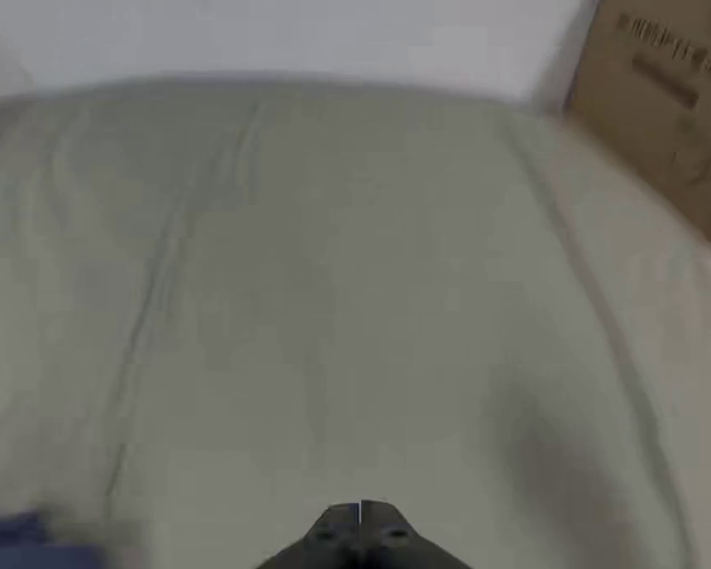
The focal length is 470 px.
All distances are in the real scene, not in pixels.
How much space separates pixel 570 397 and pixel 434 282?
18.7 centimetres

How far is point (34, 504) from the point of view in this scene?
26.2cm

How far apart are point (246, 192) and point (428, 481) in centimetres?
41.0

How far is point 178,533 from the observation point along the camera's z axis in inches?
10.79

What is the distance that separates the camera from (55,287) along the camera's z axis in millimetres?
414

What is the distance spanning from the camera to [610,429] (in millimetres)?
392

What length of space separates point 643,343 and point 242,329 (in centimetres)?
45.2

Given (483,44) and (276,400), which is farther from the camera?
(483,44)

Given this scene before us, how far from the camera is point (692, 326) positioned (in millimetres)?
538

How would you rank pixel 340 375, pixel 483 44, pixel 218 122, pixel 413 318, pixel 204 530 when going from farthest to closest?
pixel 483 44, pixel 218 122, pixel 413 318, pixel 340 375, pixel 204 530

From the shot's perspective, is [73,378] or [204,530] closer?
[204,530]

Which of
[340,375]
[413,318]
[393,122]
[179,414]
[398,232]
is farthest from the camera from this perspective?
[393,122]

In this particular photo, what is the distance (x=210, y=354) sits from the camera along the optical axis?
38.9 centimetres

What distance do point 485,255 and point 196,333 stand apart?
347 mm

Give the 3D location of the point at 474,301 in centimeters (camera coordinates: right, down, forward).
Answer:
(12.8, 1.7, 49.2)

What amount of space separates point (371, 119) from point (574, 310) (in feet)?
1.656

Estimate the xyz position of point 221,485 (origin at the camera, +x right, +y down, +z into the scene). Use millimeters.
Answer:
(-96, 142, 306)

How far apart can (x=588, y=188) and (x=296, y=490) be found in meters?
0.737

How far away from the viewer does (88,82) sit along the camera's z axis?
84.5 cm

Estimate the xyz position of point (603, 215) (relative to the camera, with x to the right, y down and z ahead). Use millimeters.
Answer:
(414, -120, 713)

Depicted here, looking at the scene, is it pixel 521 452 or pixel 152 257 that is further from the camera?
pixel 152 257

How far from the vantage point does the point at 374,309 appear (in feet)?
1.507

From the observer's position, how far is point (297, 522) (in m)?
0.296
